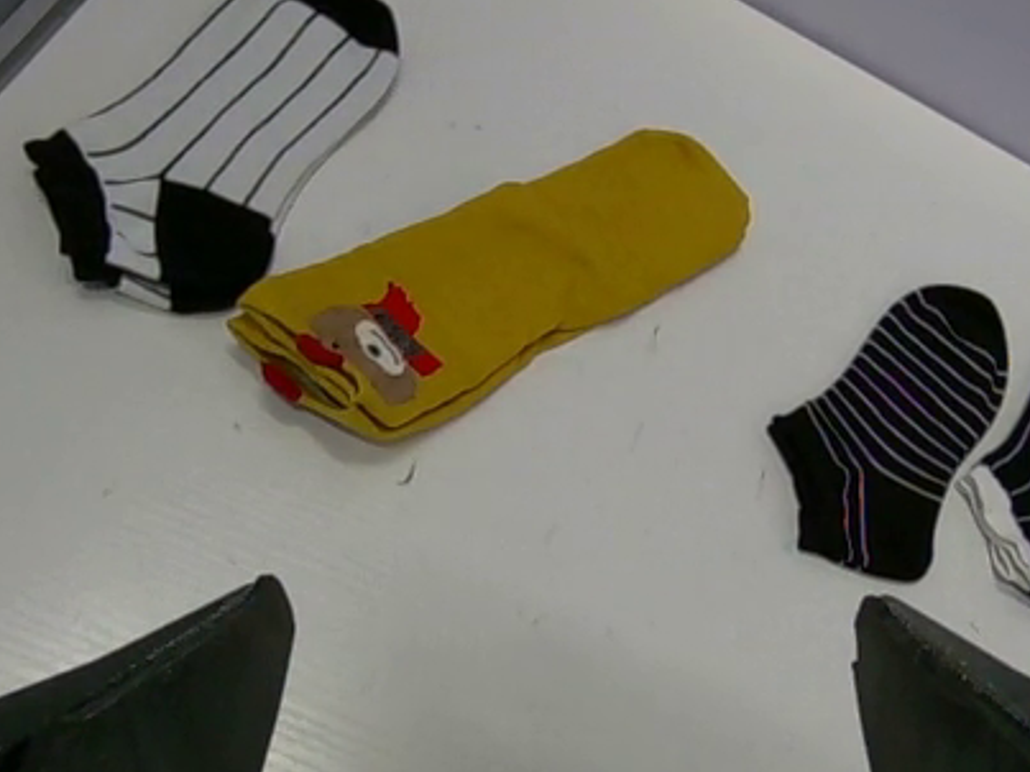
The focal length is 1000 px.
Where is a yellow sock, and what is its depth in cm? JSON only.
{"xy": [412, 323], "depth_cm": 43.0}
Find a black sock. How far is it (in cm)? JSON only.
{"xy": [877, 448], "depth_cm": 50.0}
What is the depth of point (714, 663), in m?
0.43
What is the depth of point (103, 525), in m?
0.36
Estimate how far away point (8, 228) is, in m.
0.40
